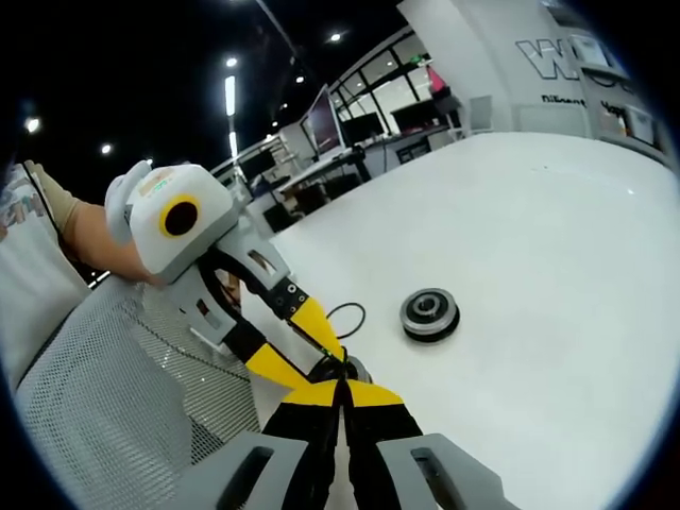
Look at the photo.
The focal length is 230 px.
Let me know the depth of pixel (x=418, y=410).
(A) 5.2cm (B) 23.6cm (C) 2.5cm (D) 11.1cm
D
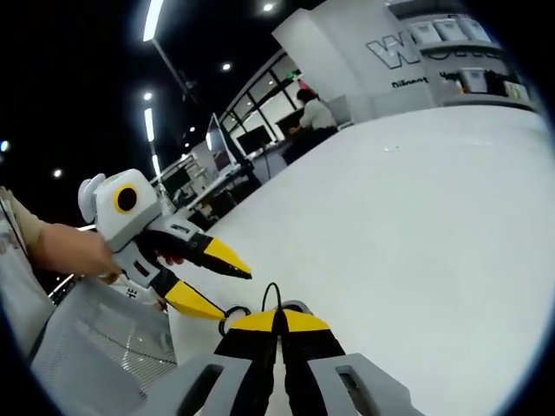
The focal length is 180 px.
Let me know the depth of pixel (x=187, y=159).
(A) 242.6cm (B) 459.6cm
B
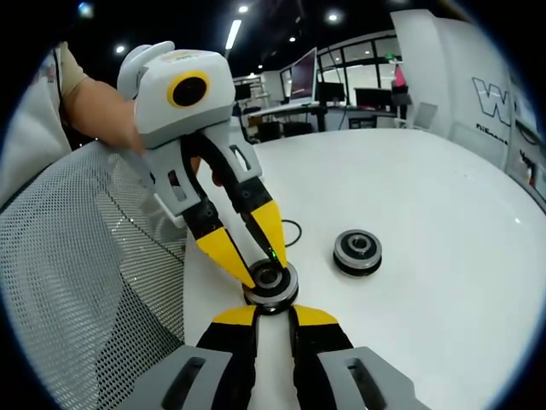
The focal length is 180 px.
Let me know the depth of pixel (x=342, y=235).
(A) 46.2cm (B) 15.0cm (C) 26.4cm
B
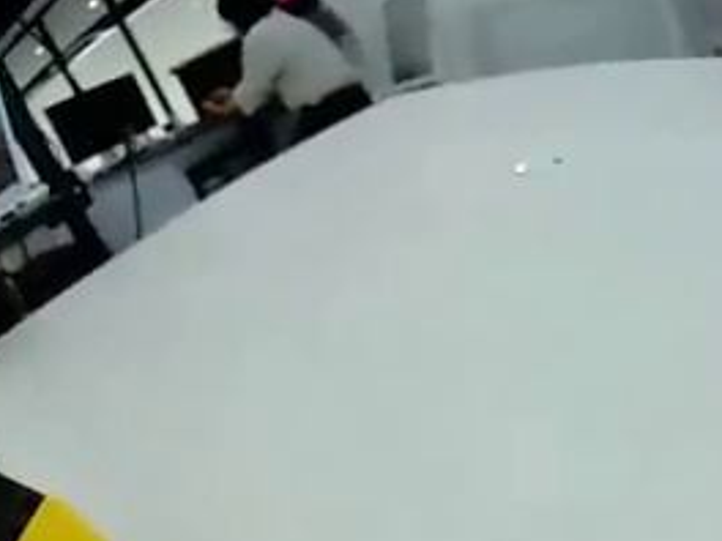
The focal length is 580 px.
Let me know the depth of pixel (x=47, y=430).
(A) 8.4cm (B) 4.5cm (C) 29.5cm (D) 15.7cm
C
